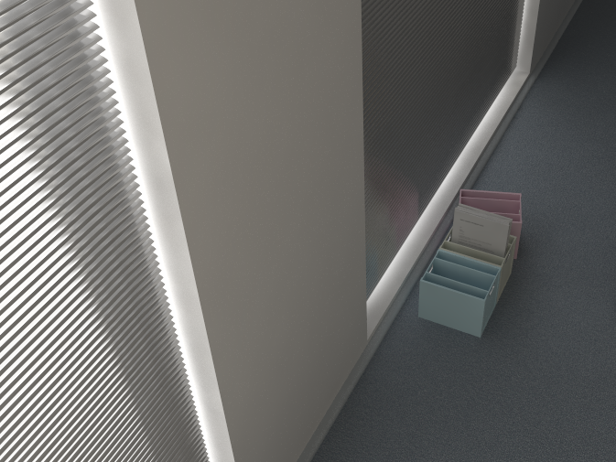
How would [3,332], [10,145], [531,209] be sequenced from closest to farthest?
[10,145], [3,332], [531,209]

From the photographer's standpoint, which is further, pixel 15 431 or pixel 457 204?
pixel 457 204

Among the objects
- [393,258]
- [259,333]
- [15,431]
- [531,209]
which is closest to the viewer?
[15,431]

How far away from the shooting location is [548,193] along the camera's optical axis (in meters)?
3.51

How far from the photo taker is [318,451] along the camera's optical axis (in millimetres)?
2620

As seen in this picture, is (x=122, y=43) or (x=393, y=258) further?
(x=393, y=258)

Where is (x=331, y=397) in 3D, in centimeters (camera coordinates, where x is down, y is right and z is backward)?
(55, 8, -270)

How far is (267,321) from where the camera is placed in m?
2.06

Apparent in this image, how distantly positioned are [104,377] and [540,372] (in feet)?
5.59

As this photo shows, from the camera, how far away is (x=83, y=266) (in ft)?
4.77

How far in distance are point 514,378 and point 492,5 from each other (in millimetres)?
1602

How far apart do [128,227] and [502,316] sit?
1838 mm

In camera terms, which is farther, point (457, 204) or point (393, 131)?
point (457, 204)

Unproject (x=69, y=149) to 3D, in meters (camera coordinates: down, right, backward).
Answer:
(-0.13, -0.38, -1.34)

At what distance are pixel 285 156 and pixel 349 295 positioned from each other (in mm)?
802

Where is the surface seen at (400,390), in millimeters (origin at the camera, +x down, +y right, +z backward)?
(548, 318, -2777)

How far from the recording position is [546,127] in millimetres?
3880

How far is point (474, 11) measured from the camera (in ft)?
10.4

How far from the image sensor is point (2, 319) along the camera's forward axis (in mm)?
1313

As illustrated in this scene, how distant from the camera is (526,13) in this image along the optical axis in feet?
13.0

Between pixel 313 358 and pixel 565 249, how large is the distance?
4.40 feet

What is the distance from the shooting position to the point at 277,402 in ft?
7.48

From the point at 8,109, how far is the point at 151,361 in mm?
712
